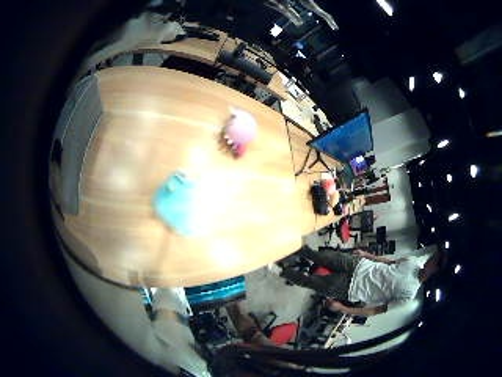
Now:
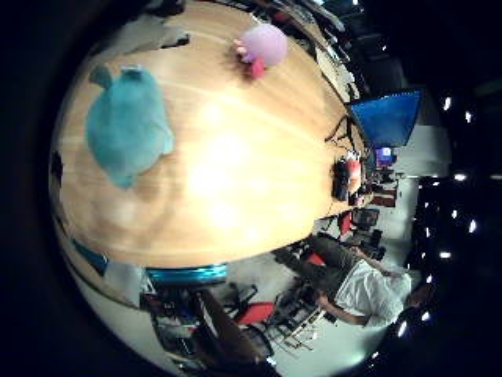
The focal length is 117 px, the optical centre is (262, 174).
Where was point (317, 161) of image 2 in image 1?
[292, 193]
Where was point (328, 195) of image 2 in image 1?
[311, 213]
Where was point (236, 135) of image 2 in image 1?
[237, 194]
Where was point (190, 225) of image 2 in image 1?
[221, 250]
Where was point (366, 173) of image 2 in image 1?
[346, 183]
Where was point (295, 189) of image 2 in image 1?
[280, 217]
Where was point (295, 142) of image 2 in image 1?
[273, 186]
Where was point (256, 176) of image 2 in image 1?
[253, 215]
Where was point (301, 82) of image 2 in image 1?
[271, 140]
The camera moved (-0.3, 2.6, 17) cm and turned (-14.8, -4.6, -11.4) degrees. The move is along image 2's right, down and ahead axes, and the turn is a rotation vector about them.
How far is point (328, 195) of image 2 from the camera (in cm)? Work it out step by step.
In image 1: (311, 213)
Lens distortion: too large to triangulate
Depth by eye ≈ 53.7 cm
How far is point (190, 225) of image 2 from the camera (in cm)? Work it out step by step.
In image 1: (221, 250)
Lens distortion: too large to triangulate
Depth by eye ≈ 16.8 cm
